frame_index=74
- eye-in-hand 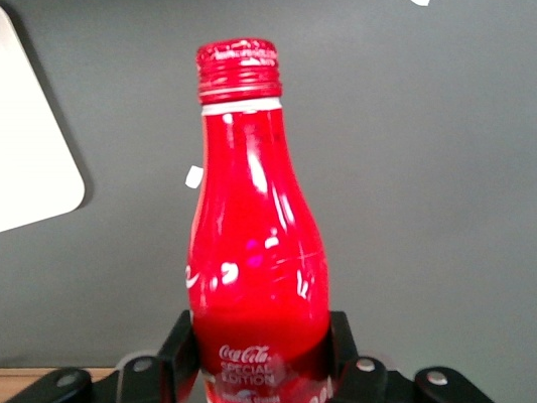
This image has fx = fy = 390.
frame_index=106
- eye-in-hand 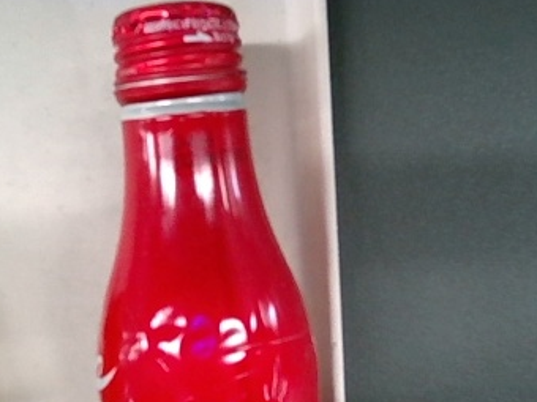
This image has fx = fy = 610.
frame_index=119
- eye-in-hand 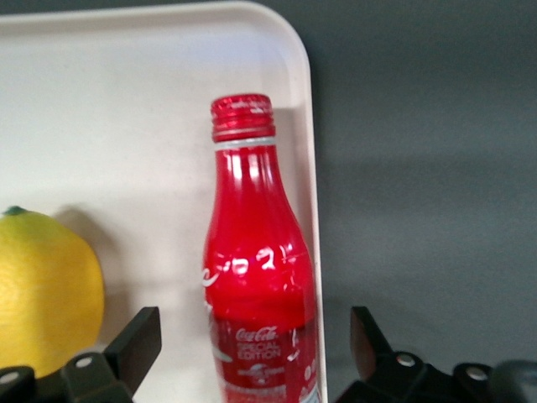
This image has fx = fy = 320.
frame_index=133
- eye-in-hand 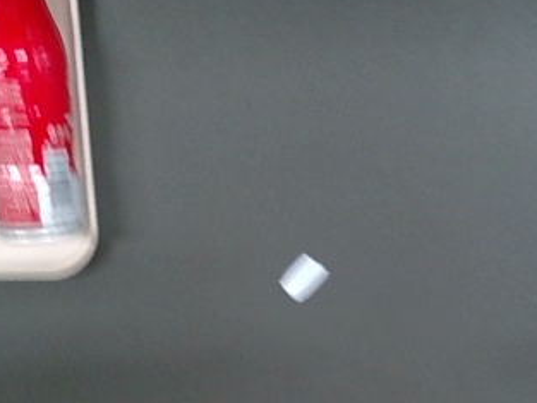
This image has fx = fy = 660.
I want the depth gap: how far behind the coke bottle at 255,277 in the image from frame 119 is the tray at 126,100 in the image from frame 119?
1.4 in
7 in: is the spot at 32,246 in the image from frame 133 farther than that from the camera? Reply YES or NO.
YES
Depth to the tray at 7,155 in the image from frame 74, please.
19.6 in
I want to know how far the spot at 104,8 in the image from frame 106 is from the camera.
6.5 in
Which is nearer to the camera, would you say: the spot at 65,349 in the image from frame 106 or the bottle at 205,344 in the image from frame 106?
The bottle at 205,344 in the image from frame 106
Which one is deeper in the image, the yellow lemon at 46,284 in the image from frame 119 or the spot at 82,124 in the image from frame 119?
The spot at 82,124 in the image from frame 119
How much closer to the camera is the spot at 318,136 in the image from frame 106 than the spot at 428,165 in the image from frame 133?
10.8 in
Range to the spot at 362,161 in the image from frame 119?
6.9 in
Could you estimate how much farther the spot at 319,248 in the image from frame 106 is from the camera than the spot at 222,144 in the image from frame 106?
1.6 in
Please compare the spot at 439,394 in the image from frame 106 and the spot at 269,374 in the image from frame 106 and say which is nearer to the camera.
The spot at 269,374 in the image from frame 106
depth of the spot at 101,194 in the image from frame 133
17.9 in
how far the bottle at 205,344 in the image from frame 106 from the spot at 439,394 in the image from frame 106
3.6 in
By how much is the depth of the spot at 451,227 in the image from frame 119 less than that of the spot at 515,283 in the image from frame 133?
10.4 in
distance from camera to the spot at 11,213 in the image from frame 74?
20.5 in
